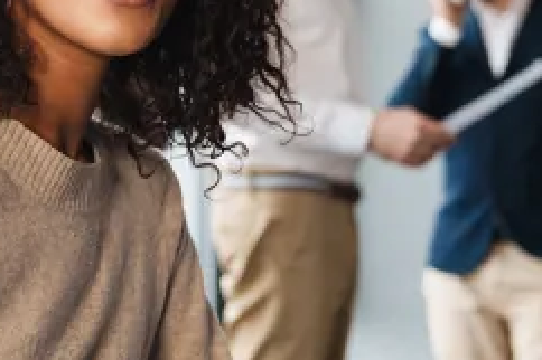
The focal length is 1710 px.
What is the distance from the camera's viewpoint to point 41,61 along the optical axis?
134cm

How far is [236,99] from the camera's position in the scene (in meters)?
1.57

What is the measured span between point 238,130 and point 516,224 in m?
0.88

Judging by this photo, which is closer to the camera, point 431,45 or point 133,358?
point 133,358

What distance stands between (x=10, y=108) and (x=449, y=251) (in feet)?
8.49

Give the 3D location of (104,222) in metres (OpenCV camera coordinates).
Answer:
(-0.13, 0.03, 1.33)

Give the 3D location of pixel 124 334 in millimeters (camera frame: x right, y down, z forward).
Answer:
(-112, 118, 1309)

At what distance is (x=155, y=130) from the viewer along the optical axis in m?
1.50

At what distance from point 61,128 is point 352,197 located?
6.37ft

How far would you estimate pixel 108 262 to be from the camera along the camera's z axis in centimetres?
131

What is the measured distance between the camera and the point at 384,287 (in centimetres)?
612

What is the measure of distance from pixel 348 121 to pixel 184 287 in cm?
171

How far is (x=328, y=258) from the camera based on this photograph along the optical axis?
317cm

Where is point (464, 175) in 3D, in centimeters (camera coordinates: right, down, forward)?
(44, -1, 385)

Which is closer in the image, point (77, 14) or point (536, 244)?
point (77, 14)

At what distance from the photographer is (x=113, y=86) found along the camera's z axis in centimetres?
152

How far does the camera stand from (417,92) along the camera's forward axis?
3.90 metres

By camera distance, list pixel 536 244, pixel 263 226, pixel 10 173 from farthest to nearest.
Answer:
pixel 536 244 → pixel 263 226 → pixel 10 173

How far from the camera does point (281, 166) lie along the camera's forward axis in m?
3.16

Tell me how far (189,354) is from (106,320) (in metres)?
0.15

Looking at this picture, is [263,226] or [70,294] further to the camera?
[263,226]

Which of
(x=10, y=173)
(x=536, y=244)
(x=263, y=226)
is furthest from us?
(x=536, y=244)

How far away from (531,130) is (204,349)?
254 cm
